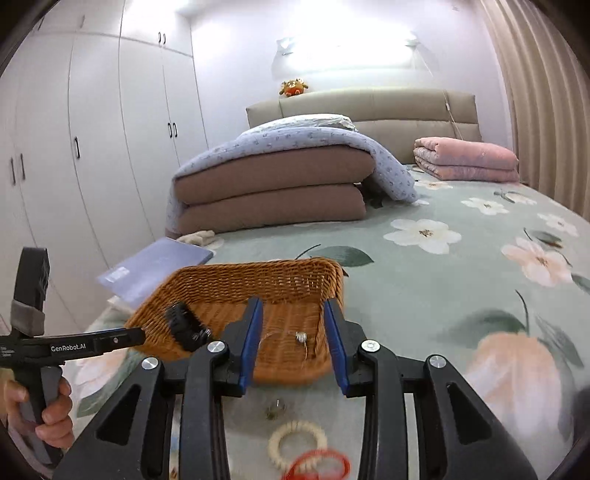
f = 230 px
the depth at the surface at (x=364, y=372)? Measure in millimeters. 66 mm or so.
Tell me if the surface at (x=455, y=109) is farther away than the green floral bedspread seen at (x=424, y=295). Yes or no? yes
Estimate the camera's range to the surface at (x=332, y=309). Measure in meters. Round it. Depth: 0.10 m.
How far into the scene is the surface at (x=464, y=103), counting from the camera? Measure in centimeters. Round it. Around 112 cm.
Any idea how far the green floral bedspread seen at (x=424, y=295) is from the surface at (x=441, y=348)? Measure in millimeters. About 103 mm apart.
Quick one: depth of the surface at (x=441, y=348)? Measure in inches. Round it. Somewhere near 8 in.
